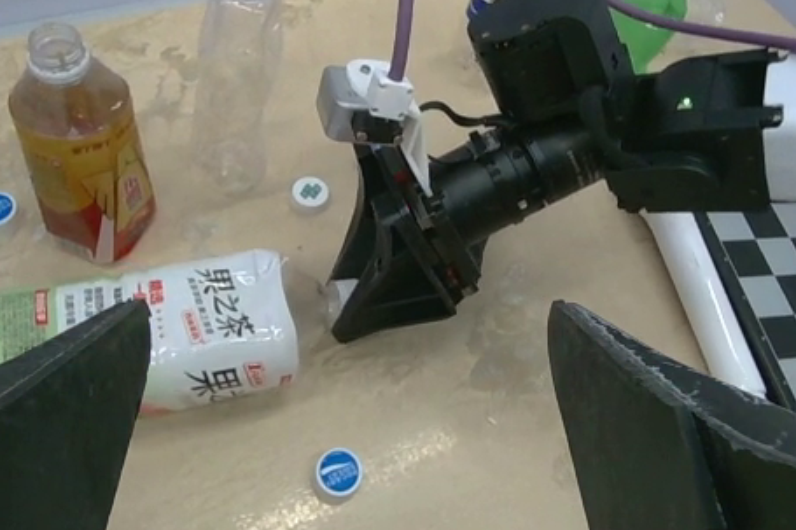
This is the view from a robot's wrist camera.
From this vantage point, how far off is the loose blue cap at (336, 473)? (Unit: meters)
0.416 m
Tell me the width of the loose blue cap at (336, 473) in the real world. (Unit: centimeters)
2.9 cm
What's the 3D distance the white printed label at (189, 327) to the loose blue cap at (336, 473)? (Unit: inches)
5.0 in
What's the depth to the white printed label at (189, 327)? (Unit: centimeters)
38.9 cm
